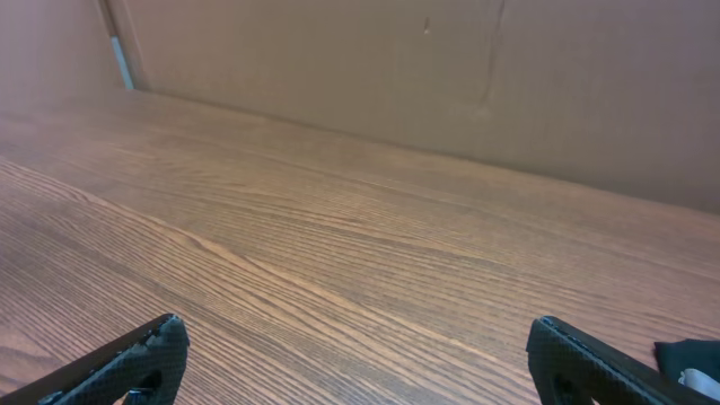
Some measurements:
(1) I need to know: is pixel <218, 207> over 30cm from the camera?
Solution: yes
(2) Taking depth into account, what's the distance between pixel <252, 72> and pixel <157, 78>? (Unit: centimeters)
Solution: My estimate is 32.4cm.
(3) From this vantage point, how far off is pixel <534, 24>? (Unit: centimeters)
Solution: 47.7cm from the camera.
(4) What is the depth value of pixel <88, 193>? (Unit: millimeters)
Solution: Its depth is about 484mm.
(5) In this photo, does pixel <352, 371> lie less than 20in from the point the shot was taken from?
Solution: yes
